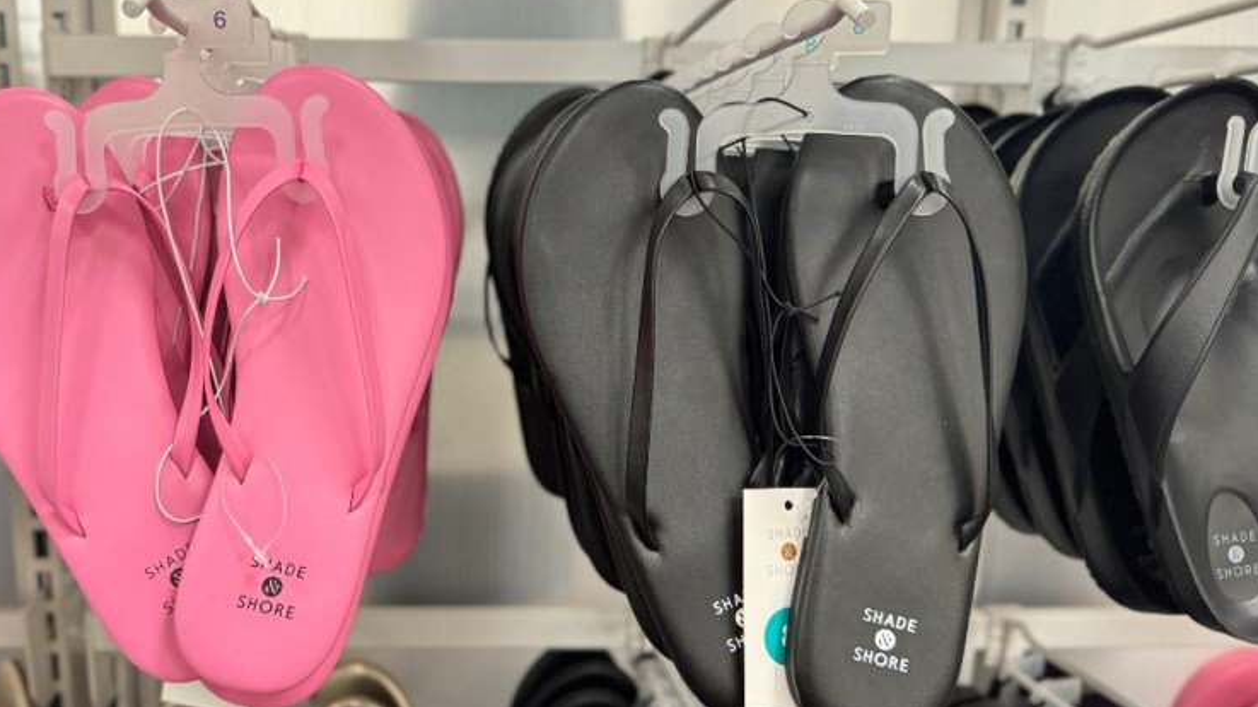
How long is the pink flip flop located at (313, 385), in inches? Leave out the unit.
9.9

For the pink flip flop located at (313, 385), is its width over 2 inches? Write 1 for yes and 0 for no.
1

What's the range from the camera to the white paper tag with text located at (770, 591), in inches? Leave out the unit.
16.0

